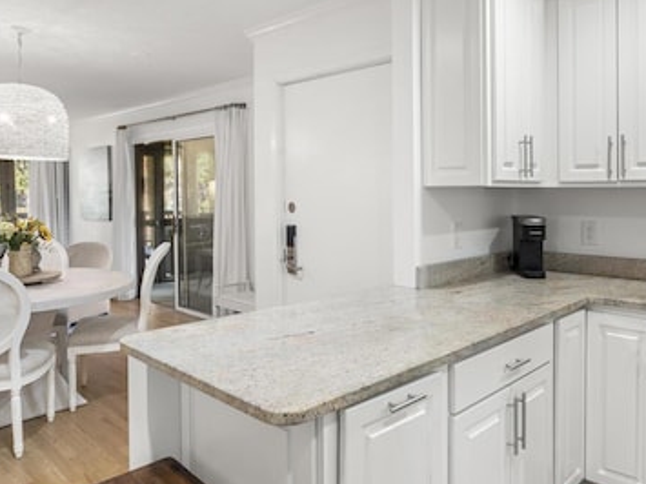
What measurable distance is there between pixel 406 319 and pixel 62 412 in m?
2.59

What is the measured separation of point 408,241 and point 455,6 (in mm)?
1053

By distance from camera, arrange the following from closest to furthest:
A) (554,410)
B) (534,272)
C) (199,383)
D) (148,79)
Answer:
(199,383)
(554,410)
(534,272)
(148,79)

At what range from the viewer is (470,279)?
2.66 metres

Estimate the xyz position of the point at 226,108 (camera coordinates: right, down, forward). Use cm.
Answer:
(-90, -127, 496)

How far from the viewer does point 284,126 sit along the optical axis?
3138mm

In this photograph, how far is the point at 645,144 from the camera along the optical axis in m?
2.28

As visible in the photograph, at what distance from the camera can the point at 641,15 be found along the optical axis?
224 centimetres

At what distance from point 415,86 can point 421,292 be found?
93 centimetres

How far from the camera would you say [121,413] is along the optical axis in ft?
11.3

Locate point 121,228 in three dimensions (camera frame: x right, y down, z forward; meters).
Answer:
(-2.51, -0.19, 6.80)

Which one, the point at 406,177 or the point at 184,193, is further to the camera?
the point at 184,193

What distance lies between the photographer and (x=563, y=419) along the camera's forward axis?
2141 mm

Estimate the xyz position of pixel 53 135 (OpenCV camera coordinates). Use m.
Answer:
(-1.80, -0.72, 3.60)

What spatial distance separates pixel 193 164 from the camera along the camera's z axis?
580 centimetres

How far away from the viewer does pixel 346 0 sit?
8.86 feet

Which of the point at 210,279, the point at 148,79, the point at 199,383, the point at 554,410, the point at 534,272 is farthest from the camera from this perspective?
the point at 210,279

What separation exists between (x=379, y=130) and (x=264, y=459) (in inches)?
69.2

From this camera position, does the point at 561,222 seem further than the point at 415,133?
Yes

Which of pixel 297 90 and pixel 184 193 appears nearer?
pixel 297 90

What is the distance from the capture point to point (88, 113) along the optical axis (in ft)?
22.9

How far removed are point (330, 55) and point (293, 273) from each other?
1.26 m

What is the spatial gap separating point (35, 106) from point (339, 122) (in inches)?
82.1
